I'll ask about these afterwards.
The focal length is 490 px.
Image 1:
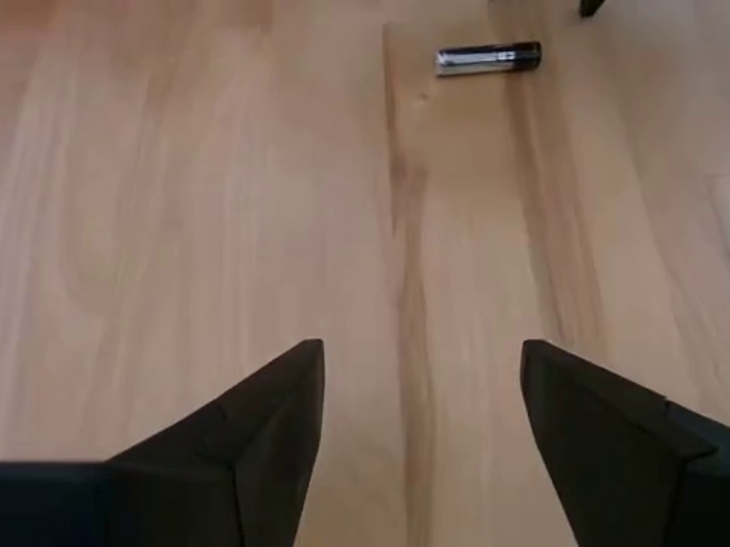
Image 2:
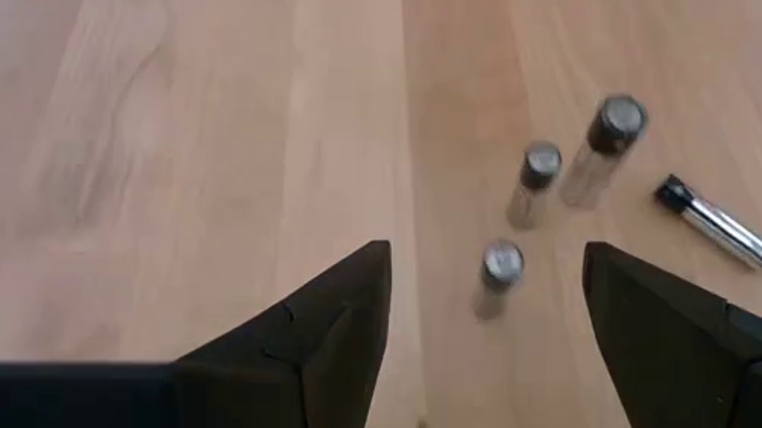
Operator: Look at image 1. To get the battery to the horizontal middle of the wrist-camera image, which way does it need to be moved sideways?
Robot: left
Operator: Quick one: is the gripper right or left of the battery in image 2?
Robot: left
